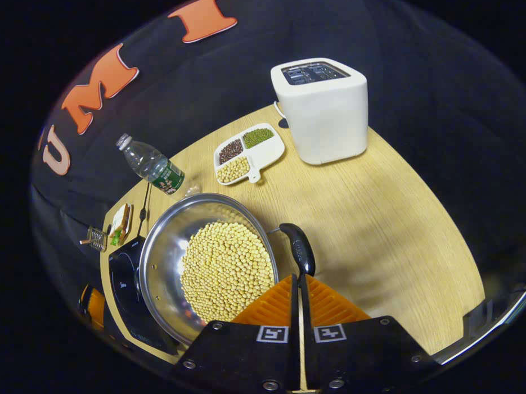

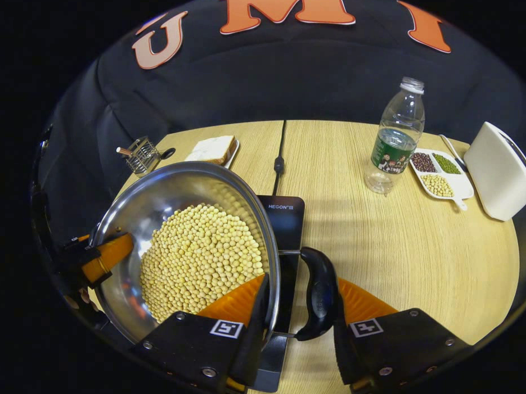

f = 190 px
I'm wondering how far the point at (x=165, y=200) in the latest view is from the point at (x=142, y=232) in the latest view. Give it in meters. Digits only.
0.071
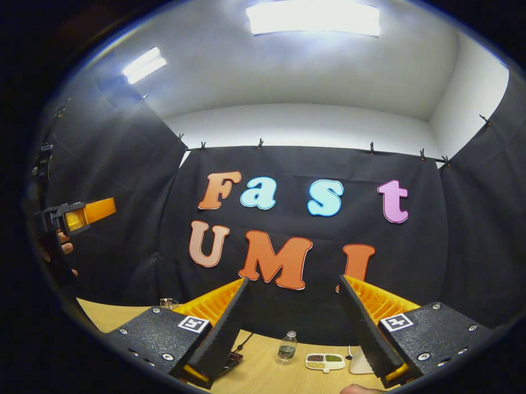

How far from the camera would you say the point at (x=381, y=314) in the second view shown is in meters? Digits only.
0.065
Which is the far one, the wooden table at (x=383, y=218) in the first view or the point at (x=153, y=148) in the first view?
point at (x=153, y=148) in the first view
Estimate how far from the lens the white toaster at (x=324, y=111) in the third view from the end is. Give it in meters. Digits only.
0.190
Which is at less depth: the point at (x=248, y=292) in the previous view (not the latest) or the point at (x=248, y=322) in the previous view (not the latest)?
point at (x=248, y=322) in the previous view (not the latest)
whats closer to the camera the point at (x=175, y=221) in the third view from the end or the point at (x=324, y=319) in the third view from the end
point at (x=324, y=319) in the third view from the end
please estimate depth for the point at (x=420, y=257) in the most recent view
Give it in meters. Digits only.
0.540
